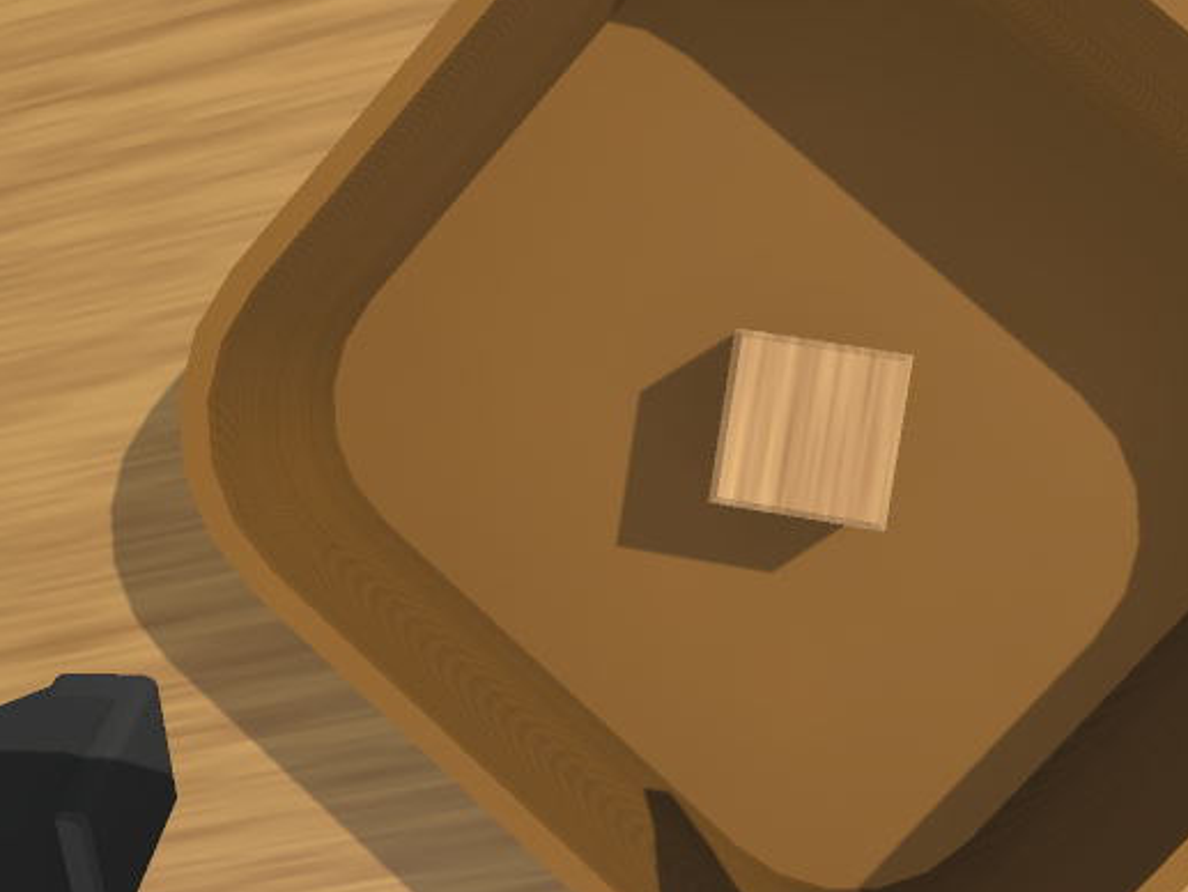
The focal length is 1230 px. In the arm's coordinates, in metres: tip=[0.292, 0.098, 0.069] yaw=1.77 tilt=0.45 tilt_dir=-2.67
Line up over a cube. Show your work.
Cube: pixel (810, 428)
Spot straight below the gripper: (730, 551)
Offset right in the picture ≈ 0.013 m
Offset up in the picture ≈ 0.025 m
Picture right, in the arm's axes = (cos(yaw), sin(yaw)) = (cos(1.77), sin(1.77)) = (-0.198, 0.980)
Picture up, in the arm's axes = (-sin(yaw), cos(yaw)) = (-0.980, -0.198)
Move = offset right × picture right + offset up × picture up = 0.013 × (-0.198, 0.980) + 0.025 × (-0.980, -0.198) = (-0.027, 0.008) m
Target = tip + move = (0.292, 0.098) + (-0.027, 0.008) = (0.265, 0.106) m
Length of the move = √((-0.027)² + 0.008²) = 0.028 m
Lined up already (within 0.02 m)? 0.028 ≥ 0.02, so no
